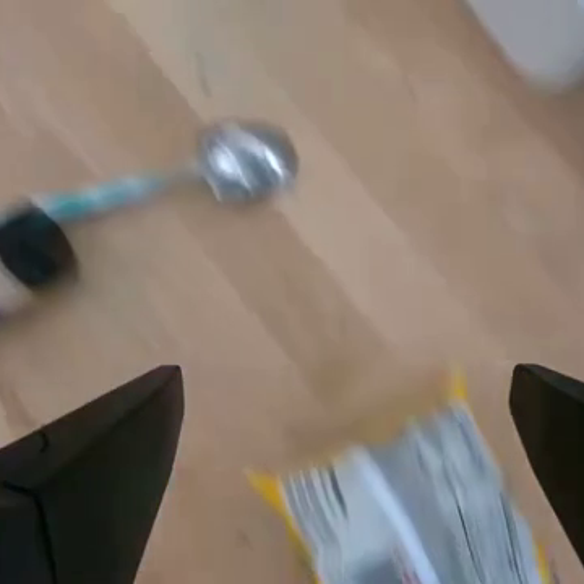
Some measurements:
Question: How far forward, along the gripper's axis, is the yellow snack bag at <404, 503> from the tips of the jaws, in centimetres?
Answer: about 9.0 cm

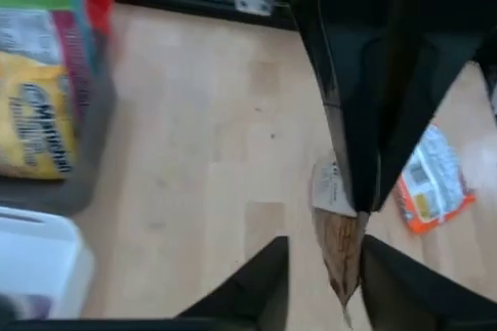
Question: How far forward, along the gripper's axis, is the white container at <15, 255> from the tips of the jaws, in centimetres?
Answer: about 18.4 cm

